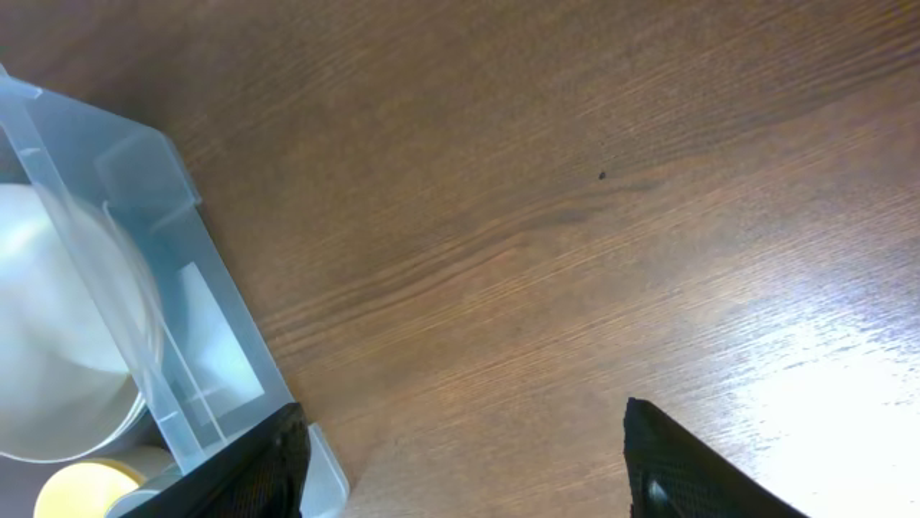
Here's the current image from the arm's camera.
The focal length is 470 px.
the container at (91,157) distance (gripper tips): 32 cm
